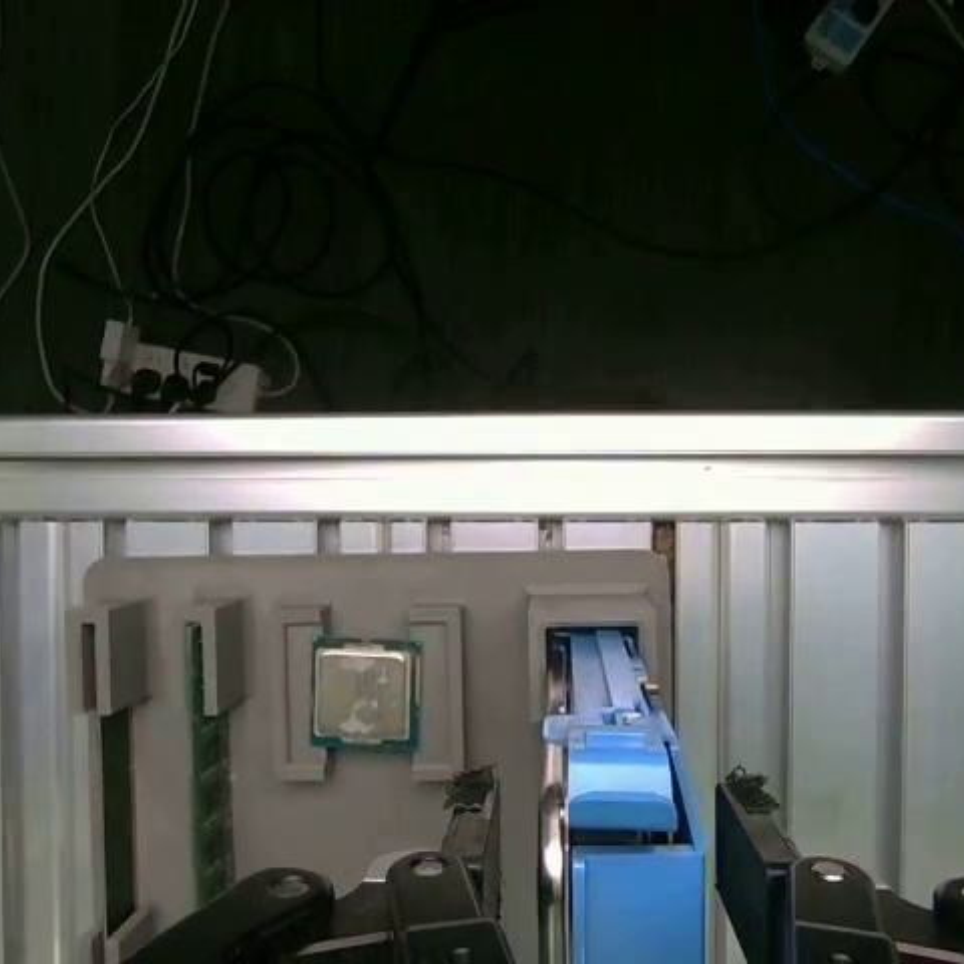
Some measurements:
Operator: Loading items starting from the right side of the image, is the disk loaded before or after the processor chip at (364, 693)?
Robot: before
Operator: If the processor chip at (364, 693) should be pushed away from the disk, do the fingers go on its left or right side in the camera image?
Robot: right
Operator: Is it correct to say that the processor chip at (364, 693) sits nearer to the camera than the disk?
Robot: no
